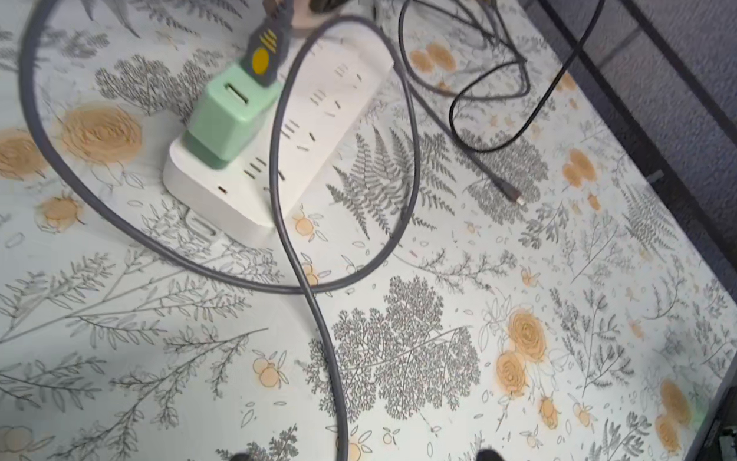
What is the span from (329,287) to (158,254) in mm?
101

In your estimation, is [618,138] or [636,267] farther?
[618,138]

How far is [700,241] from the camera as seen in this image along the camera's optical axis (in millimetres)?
604

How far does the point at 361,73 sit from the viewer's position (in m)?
0.328

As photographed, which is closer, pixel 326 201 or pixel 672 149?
pixel 326 201

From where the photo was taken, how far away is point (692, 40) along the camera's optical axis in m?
0.567

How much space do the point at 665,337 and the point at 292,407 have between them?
1.336 feet

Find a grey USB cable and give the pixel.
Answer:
(325, 333)

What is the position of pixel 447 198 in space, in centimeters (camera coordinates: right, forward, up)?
(6.9, 35.4, 2.6)

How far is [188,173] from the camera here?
21.4cm

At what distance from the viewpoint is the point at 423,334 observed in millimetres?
274

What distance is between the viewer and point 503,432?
26.8 cm

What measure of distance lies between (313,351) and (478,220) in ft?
0.648

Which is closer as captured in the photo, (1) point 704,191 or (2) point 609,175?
(2) point 609,175

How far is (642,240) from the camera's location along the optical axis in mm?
491

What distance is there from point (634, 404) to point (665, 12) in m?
0.529

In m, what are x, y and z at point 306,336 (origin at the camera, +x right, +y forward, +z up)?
(-0.037, 0.233, -0.059)

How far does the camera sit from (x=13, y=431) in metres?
0.155
